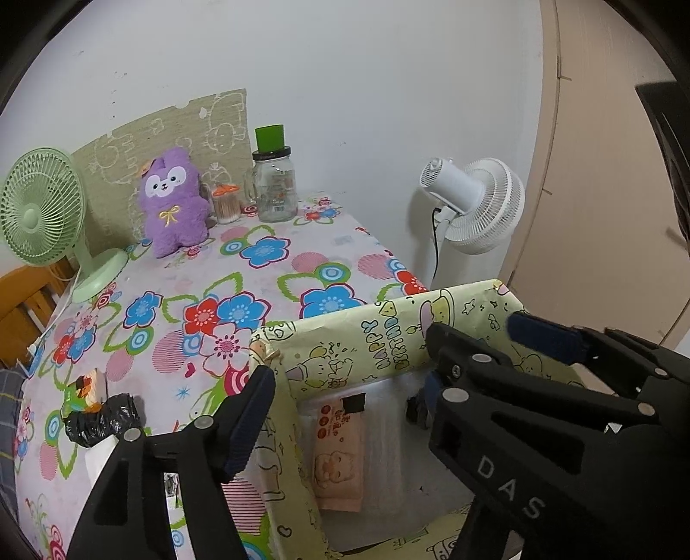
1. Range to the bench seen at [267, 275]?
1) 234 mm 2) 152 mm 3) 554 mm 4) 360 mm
4
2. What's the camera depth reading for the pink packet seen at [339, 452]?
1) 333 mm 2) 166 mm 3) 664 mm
2
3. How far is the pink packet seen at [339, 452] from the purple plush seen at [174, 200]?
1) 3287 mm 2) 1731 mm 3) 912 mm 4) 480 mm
4
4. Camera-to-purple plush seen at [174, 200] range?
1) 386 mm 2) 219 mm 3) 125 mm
1
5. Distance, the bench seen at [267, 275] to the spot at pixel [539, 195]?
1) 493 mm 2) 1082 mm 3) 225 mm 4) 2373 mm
2
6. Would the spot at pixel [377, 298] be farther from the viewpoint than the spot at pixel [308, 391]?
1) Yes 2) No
1
